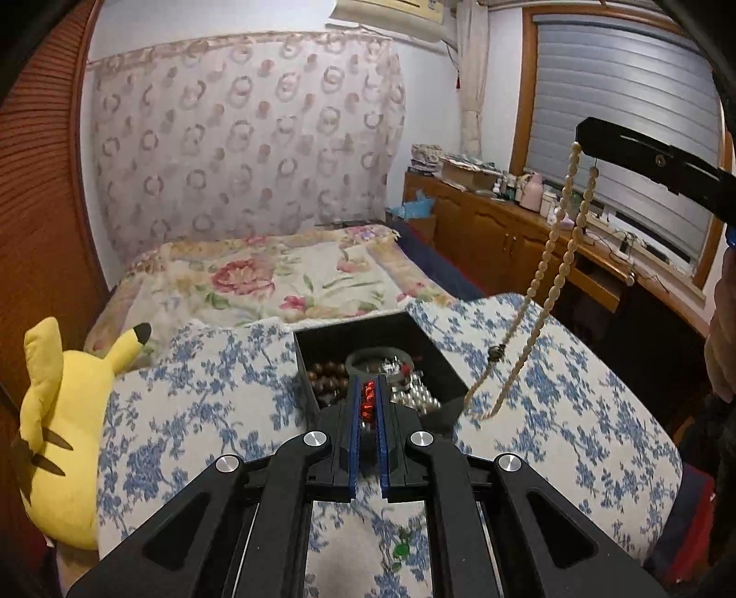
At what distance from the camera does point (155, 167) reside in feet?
4.219

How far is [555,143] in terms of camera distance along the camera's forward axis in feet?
4.320

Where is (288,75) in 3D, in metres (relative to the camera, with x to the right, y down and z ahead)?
(-0.530, -1.590, 1.335)

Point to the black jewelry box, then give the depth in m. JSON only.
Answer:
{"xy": [442, 364], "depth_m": 0.263}

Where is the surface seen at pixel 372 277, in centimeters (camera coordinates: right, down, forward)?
(1.8, -13.5, 106.5)

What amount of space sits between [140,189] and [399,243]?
1762 mm

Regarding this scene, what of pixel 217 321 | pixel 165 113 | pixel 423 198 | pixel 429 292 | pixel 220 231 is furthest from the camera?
pixel 423 198

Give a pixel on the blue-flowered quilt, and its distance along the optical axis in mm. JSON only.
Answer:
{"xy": [575, 391], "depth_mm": 298}

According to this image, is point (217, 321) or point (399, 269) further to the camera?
point (399, 269)

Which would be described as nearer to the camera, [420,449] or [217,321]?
[420,449]

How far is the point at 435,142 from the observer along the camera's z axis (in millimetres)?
2058

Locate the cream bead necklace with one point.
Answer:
[563,271]

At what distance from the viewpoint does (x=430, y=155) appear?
191.6 cm

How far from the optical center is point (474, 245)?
1.658 meters

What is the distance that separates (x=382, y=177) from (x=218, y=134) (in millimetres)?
1273

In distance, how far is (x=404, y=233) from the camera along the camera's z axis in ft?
4.709

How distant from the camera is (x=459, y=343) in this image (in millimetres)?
366

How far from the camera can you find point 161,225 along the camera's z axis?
1519mm

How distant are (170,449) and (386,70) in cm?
236.8

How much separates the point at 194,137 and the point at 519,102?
2.215 m
